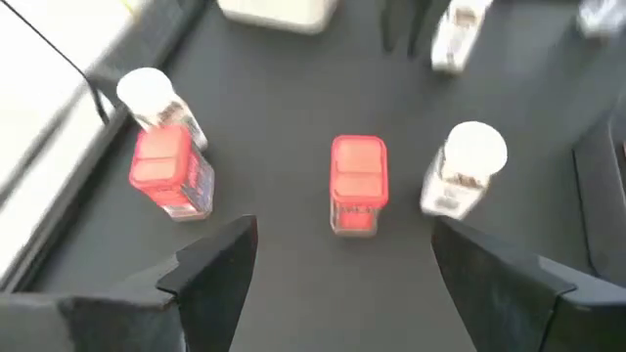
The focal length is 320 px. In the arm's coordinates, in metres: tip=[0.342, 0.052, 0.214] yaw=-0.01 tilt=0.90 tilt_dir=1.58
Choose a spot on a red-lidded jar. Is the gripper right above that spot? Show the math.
Red-lidded jar: at (359, 184)
Going straight down, the gripper lands at: (334, 321)
Gap right in the picture ≈ 0.022 m
Gap up in the picture ≈ 0.094 m
Picture right, in the arm's axes = (cos(yaw), sin(yaw)) = (cos(-0.01), sin(-0.01)) = (1.000, -0.010)
Picture up, in the arm's axes = (-sin(yaw), cos(yaw)) = (0.010, 1.000)
Move = gap right * picture right + gap up * picture up = 0.022 * (1.000, -0.010) + 0.094 * (0.010, 1.000) = (0.023, 0.094) m
Target = tip + move = (0.342, 0.052) + (0.023, 0.094) = (0.365, 0.146) m
Distance to move = sqrt(0.023^2 + 0.094^2) = 0.097 m
Lined up (within 0.02 m)? 0.097 >= 0.02, so no
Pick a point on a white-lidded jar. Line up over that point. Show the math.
White-lidded jar: at (159, 109)
Going straight down, the gripper lands at: (334, 321)
Gap right in the picture ≈ -0.163 m
Gap up in the picture ≈ 0.174 m
Picture right, in the arm's axes = (cos(yaw), sin(yaw)) = (cos(-0.01), sin(-0.01)) = (1.000, -0.010)
Picture up, in the arm's axes = (-sin(yaw), cos(yaw)) = (0.010, 1.000)
Move = gap right * picture right + gap up * picture up = -0.163 * (1.000, -0.010) + 0.174 * (0.010, 1.000) = (-0.161, 0.176) m
Target = tip + move = (0.342, 0.052) + (-0.161, 0.176) = (0.181, 0.228) m
Distance to move = sqrt((-0.161)^2 + 0.176^2) = 0.239 m
Already lined up (within 0.02 m)? 0.239 >= 0.02, so no
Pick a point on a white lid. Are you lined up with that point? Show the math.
White lid: at (474, 150)
Going straight down, the gripper lands at: (334, 321)
Gap right in the picture ≈ 0.115 m
Gap up in the picture ≈ 0.112 m
Picture right, in the arm's axes = (cos(yaw), sin(yaw)) = (cos(-0.01), sin(-0.01)) = (1.000, -0.010)
Picture up, in the arm's axes = (-sin(yaw), cos(yaw)) = (0.010, 1.000)
Move = gap right * picture right + gap up * picture up = 0.115 * (1.000, -0.010) + 0.112 * (0.010, 1.000) = (0.116, 0.111) m
Target = tip + move = (0.342, 0.052) + (0.116, 0.111) = (0.458, 0.163) m
Distance to move = sqrt(0.116^2 + 0.111^2) = 0.161 m
Lined up (within 0.02 m)? 0.161 >= 0.02, so no
